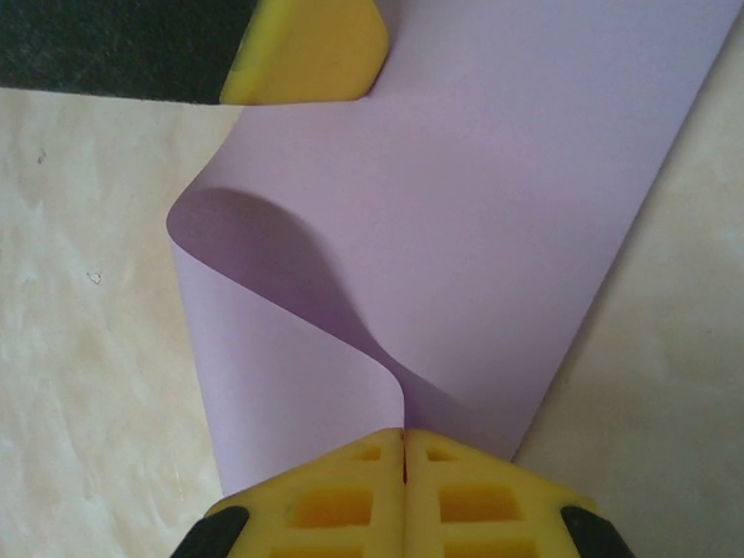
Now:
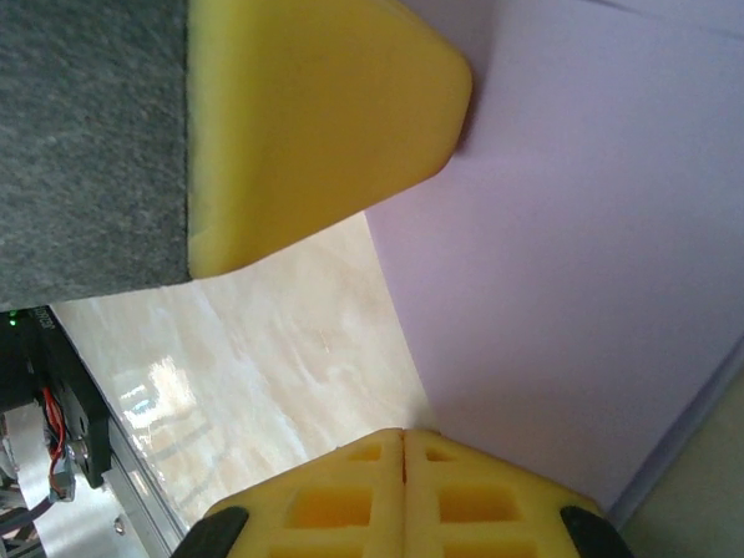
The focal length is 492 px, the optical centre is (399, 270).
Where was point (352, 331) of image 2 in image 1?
[206, 484]
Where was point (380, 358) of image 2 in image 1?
hidden
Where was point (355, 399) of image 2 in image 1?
hidden
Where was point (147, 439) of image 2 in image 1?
out of view
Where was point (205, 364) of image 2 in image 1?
[47, 502]
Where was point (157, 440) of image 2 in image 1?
out of view
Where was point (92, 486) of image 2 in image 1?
out of view
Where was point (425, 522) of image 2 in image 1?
on the gripper
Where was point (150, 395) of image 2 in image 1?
out of view
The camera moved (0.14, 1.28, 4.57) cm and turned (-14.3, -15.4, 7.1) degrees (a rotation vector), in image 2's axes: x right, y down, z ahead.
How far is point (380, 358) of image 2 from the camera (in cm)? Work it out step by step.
In image 1: hidden, so can't triangulate
Depth by eye ~ 9.5 cm
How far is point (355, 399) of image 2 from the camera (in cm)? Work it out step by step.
In image 1: hidden, so can't triangulate
Depth by eye ~ 10.4 cm
